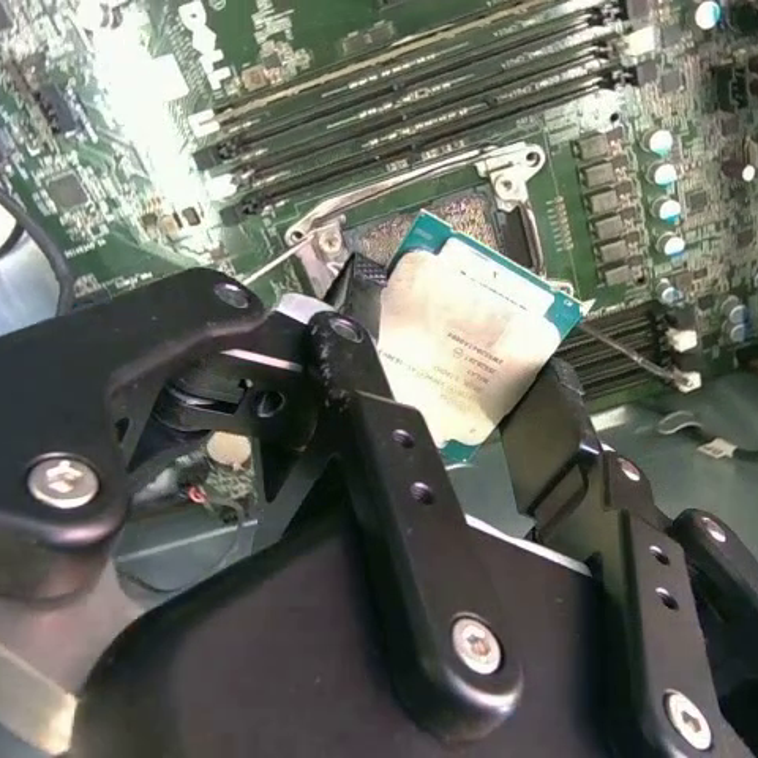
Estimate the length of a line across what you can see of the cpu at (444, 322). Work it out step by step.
Actual size ≈ 4.3 cm
Edges: (385, 275), (526, 387)
Size in the image = √((526 - 385)² + (387 - 275)²) = 180 px
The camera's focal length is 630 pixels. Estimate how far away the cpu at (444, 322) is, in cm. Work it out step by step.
Distance from the camera = focal length × actual size / size in the image = 630 × 4.3 / 180 = 15.1 cm
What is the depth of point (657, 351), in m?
0.27
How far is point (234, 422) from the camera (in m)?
0.11
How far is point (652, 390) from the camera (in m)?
0.28
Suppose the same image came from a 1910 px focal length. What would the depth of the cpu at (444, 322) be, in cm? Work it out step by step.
Distance from the camera = focal length × actual size / size in the image = 1910 × 4.3 / 180 = 45.6 cm
